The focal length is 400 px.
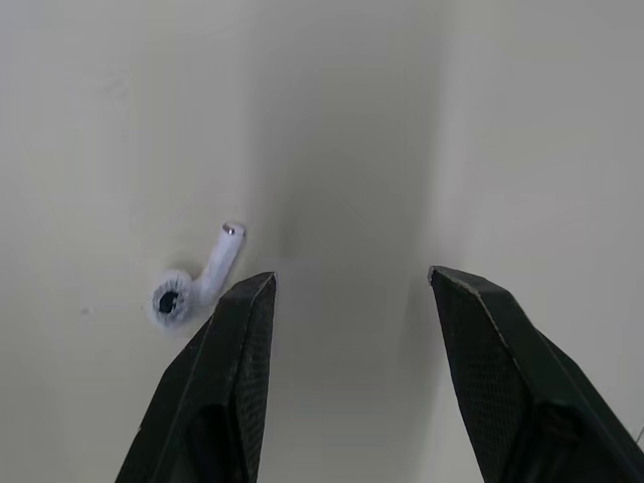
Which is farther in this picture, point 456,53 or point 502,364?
point 456,53

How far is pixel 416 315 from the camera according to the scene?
0.393 feet

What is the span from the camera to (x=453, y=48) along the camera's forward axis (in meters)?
0.10

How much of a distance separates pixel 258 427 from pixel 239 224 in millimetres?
52

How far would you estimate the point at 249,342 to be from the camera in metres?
0.07

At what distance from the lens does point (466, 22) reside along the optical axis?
0.334 feet

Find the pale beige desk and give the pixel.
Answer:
(502,122)

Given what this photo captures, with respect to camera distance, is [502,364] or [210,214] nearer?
[502,364]

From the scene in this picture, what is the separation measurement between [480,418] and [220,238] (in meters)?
0.07

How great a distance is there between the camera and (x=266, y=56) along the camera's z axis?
0.10 m

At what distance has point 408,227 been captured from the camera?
4.50 inches

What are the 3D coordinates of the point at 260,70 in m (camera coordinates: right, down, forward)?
(-0.016, -0.045, 0.100)

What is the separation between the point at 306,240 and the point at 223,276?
25 mm

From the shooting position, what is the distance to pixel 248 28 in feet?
0.32

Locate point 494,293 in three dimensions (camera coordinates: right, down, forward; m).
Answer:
(0.034, 0.010, 0.076)

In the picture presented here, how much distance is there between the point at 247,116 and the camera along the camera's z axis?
10.2 centimetres

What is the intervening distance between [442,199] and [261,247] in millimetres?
54
